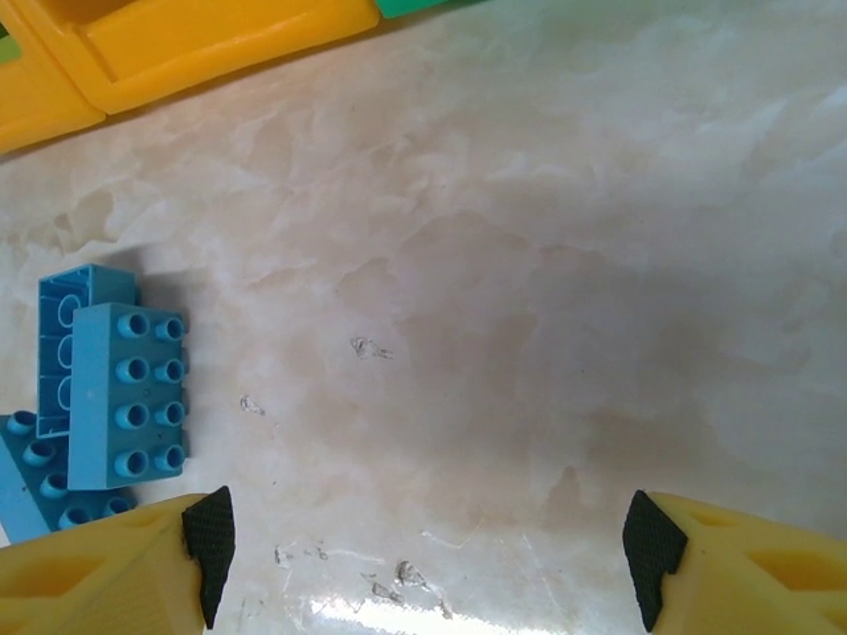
[request] Which side would I find the blue lego seen at column 40, row 506 on relative to my fingers, left or right?
[A] right
[B] left
[reply] B
[request] Quick one: lateral offset from the jaws to the orange container seen at column 130, row 52?
[A] 0.10 metres to the right
[B] 0.10 metres to the left
[reply] B
[request] gap between jaw tips and the blue brick seen at column 127, row 406?
[A] 0.07 metres
[B] 0.13 metres
[reply] B
[request] How far does the blue lego seen at column 40, row 506 lie from the point of view of this shot?
[A] 0.18 metres
[B] 0.05 metres
[C] 0.36 metres
[D] 0.09 metres
[reply] A
